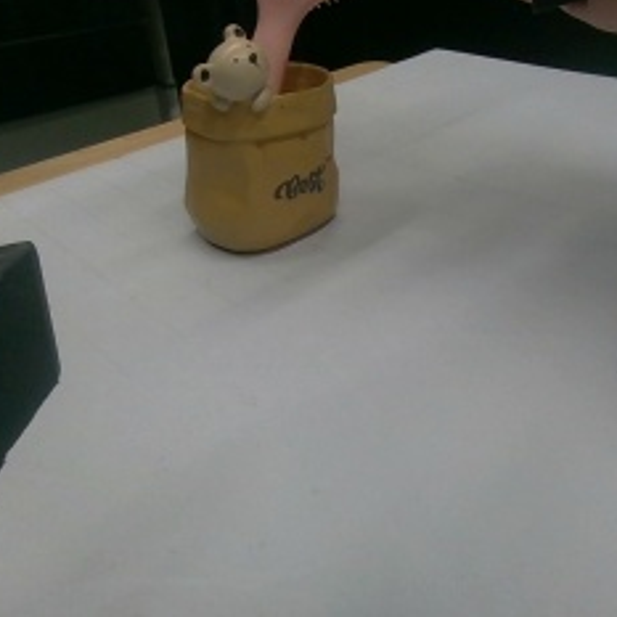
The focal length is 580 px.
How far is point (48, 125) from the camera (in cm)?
168.0
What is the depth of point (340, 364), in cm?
22.7
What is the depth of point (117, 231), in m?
0.332
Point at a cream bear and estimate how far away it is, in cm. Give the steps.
Location: (234, 72)
Edge pixels: (212, 52), (267, 106)
Apparent span = sqrt((267 - 212)^2 + (106 - 52)^2) = 77 px
True span ≈ 3.2 cm
Depth = focal length * true span / apparent span = 580 * 3.2 / 77 = 24.1 cm
